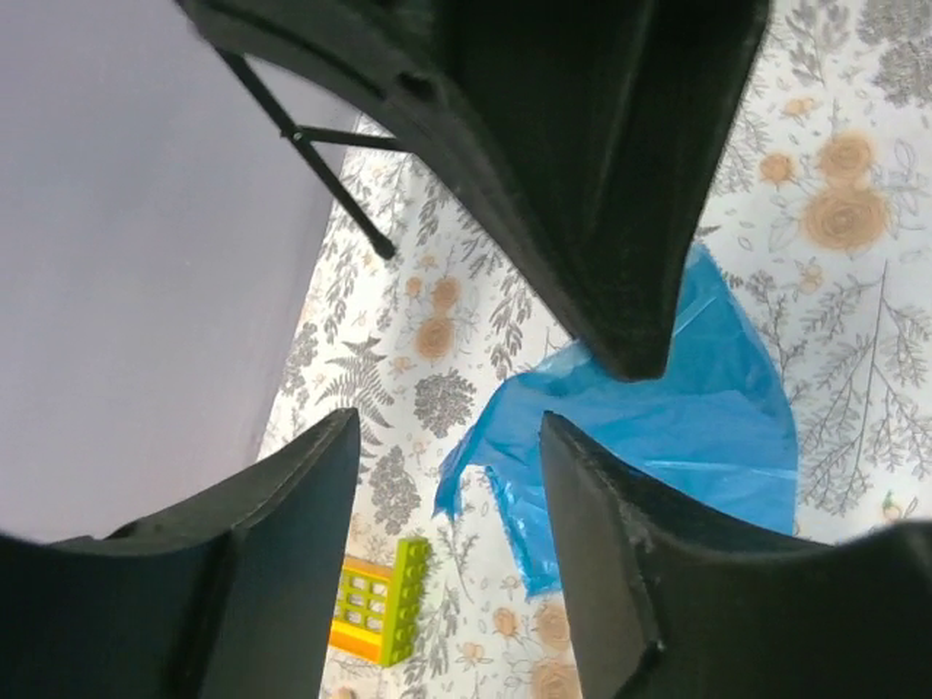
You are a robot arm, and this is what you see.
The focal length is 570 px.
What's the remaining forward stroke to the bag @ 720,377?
12 mm
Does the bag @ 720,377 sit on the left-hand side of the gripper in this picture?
No
